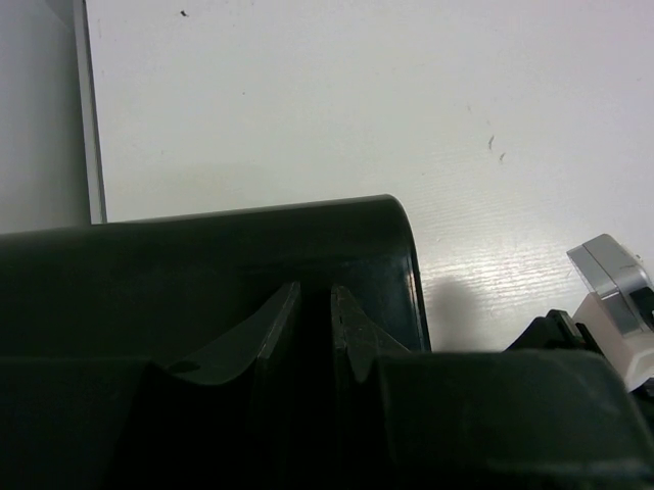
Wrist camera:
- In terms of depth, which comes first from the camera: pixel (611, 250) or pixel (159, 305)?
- Pixel (159, 305) is closest.
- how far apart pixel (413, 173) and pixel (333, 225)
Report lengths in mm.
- Close to 208 millimeters.
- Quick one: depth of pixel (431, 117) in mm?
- About 344 millimeters from the camera.
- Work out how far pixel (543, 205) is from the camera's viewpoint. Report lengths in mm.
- It's about 342 millimeters away.
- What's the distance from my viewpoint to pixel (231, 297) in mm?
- 140 millimeters or so.
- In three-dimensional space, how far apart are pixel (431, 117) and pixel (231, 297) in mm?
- About 271 millimeters, straight-line.
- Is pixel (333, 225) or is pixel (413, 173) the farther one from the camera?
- Looks like pixel (413, 173).
